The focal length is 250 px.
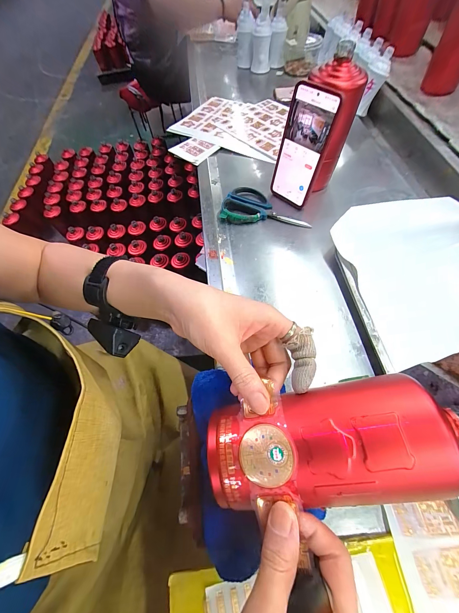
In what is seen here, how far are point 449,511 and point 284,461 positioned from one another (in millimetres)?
220

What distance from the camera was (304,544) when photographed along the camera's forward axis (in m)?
0.165

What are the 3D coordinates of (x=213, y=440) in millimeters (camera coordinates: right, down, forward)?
(-13, 112, 206)

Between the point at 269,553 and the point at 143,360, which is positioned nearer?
the point at 269,553

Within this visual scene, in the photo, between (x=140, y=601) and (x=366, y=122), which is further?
(x=366, y=122)

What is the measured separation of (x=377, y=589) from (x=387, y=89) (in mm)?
930

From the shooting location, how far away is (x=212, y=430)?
0.685 ft

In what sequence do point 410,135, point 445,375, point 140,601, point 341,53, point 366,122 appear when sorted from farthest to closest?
1. point 366,122
2. point 410,135
3. point 341,53
4. point 140,601
5. point 445,375

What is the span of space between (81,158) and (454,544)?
6.086 ft

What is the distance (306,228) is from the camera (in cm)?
43.7

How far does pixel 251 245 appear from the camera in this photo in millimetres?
430

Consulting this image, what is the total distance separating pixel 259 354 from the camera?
243 mm

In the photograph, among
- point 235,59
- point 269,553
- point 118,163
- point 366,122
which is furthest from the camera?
point 118,163

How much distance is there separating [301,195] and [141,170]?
1149 mm

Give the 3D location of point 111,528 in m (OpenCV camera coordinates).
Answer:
(-0.130, 0.245, 0.271)

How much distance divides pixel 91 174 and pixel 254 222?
1.254 metres

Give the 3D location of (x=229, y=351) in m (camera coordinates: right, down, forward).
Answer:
(0.000, 0.035, 0.191)

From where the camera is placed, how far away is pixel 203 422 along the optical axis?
0.237 m

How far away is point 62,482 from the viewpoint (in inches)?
5.30

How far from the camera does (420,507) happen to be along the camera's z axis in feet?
0.815

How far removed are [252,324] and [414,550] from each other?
0.266 meters

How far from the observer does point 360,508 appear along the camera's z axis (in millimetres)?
253

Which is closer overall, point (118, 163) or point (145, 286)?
point (145, 286)
